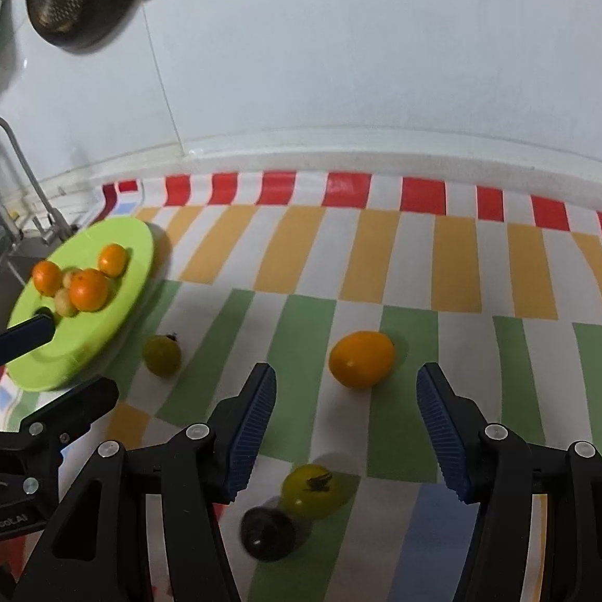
**Is the yellow fruit at pixel (362, 358) too wide for the jaws at an opening of 20 mm? Answer yes or no.**
yes

**Which way must the yellow fruit at pixel (362, 358) move to reach the yellow-green fruit at pixel (160, 351), left or right?**
left

**Seen from the wrist camera, is moving the lime green plate at pixel (82, 344) toward the yellow fruit at pixel (362, 358) a move to the right or to the left?**
right

